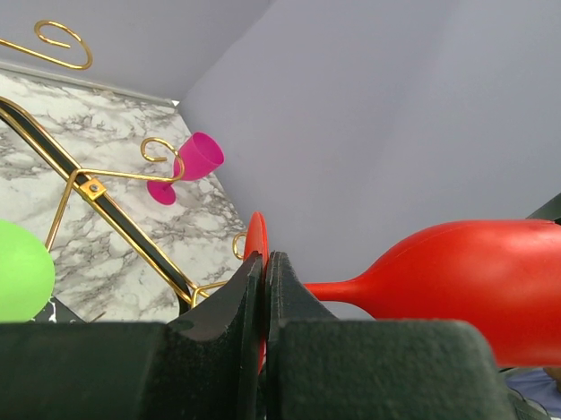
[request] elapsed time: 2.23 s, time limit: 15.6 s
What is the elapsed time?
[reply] 2.23 s
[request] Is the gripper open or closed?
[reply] Closed
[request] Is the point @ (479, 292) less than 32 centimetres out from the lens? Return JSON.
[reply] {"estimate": true}
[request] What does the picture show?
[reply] A gripper holding a red goblet beside a gold-coloured metal rack on a marbled surface.
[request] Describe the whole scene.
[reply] Black gripper fingers hold a red goblet by its stem, with its cup pointing to the right. Behind it, a gold-coloured metal rack stands on a white and grey marbled surface, with a pink goblet in it and a rounded lime green object at the left edge. A plain grey surface fills much of the background.
